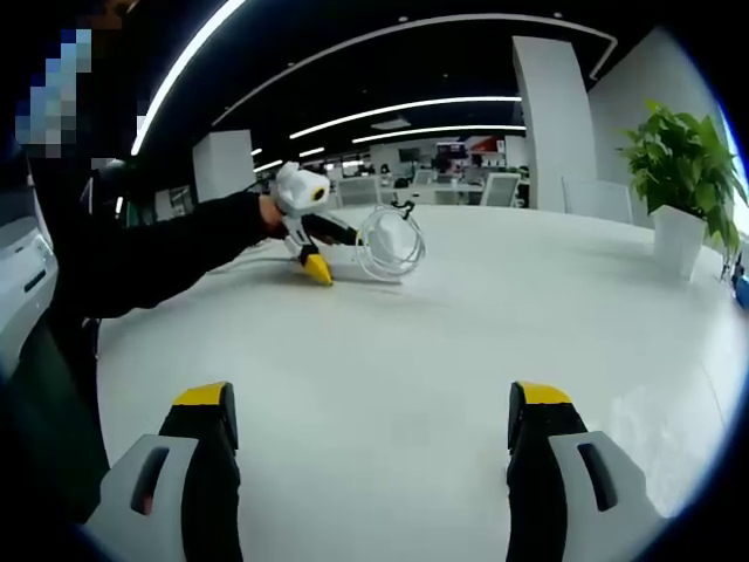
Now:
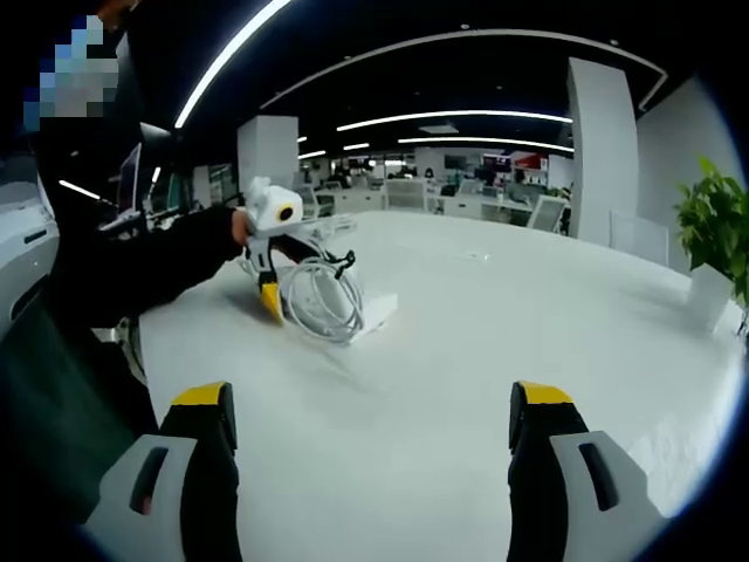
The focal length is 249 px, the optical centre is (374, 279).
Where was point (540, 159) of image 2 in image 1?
[496, 142]
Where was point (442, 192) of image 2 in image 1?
[396, 185]
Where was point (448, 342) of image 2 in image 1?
[336, 322]
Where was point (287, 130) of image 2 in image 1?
[240, 144]
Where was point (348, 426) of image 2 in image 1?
hidden
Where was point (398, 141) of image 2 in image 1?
[352, 141]
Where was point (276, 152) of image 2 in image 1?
[233, 168]
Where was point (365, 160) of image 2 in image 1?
[321, 165]
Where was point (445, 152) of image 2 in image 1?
[399, 147]
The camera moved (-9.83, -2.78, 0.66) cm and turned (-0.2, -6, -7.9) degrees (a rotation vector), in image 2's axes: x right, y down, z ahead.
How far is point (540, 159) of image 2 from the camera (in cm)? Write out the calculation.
Match in image 1: (496, 142)
Lens distortion: too large to triangulate
Estimated depth ≈ 418.9 cm
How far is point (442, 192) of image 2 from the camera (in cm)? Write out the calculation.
Match in image 1: (396, 185)
Lens distortion: small
Corrected for the turn = (396, 185) rotated by (0.2, 6, 7.9) degrees = (436, 188)
Shift in x = 436 - 442 = -6 px, too small to triangulate
Estimated depth ≈ 281.4 cm
